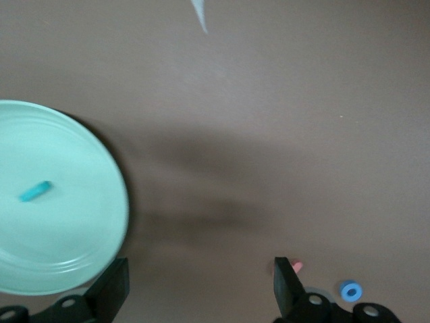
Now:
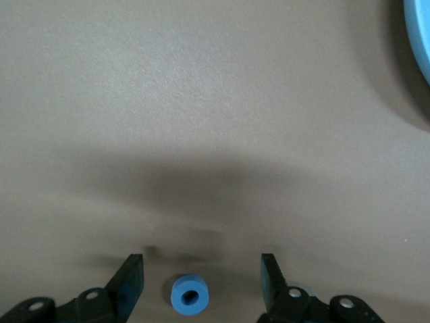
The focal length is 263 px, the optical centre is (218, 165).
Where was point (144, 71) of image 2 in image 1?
[337, 174]
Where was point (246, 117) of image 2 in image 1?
[390, 195]
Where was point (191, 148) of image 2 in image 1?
[358, 213]
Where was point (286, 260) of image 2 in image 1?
[405, 272]
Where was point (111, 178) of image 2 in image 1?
[315, 230]
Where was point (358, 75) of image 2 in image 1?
out of view
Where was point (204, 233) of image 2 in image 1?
[360, 257]
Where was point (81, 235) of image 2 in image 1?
[296, 259]
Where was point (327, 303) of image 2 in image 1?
on the gripper
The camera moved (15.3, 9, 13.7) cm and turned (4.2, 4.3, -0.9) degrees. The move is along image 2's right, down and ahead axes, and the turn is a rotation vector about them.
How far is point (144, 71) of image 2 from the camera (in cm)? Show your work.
Same point in image 1: (337, 174)
Lens distortion: small
Corrected for the turn = (337, 174) rotated by (-4.2, -4.3, 0.9) degrees = (314, 194)
Disparity in x = 314 - 144 = 170 px
Pixels from centre = 314 - 218 = 96 px
Depth = (focal length * move right - pixels from centre * move ahead) / disparity = (263 * 15.3 - 96 * 13.7) / 170 = (4023.9 - 1315.2) / 170 = 2708.7 / 170 = 15.9 cm
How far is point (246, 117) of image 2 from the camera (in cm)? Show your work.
Same point in image 1: (390, 195)
Lens distortion: small
Corrected for the turn = (390, 195) rotated by (-4.2, -4.3, 0.9) degrees = (364, 215)
Disparity in x = 364 - 246 = 118 px
Pixels from centre = 364 - 218 = 146 px
Depth = (focal length * move right - pixels from centre * move ahead) / disparity = (263 * 15.3 - 146 * 13.7) / 118 = (4023.9 - 2000.2) / 118 = 2023.7 / 118 = 17.2 cm
